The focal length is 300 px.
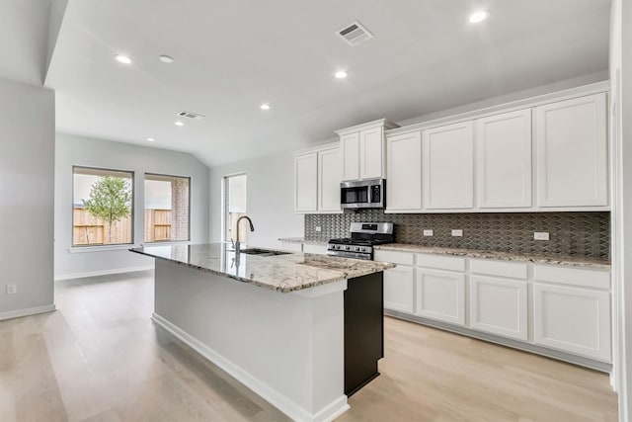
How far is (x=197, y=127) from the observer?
535 cm

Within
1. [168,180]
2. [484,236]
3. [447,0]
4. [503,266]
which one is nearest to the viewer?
[447,0]

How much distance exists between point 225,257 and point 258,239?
393 centimetres

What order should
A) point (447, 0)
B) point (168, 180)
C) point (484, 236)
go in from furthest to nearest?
point (168, 180)
point (484, 236)
point (447, 0)

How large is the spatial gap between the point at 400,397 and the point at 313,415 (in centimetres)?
66

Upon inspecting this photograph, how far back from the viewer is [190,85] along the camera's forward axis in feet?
11.7

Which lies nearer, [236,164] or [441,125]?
[441,125]

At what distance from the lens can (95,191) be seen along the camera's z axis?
6.11 metres

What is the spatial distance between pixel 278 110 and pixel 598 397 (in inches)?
171

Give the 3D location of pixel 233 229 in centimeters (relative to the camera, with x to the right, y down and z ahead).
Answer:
(-206, 47, 748)

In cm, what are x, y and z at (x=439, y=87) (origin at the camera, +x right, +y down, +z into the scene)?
(138, -138, 333)

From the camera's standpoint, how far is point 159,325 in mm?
3322

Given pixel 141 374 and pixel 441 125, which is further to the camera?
pixel 441 125

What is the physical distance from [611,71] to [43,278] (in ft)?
20.6

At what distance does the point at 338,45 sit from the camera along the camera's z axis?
2693 mm

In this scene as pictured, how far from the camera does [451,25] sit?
2377 millimetres

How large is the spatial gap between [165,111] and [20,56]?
1572 millimetres

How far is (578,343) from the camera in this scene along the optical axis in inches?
95.7

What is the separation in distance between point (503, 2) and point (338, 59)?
54.1 inches

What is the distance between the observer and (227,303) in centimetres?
240

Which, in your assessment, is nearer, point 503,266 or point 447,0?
point 447,0

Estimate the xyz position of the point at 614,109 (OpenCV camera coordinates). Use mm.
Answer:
(1897, -646, 1897)

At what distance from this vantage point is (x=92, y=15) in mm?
2357
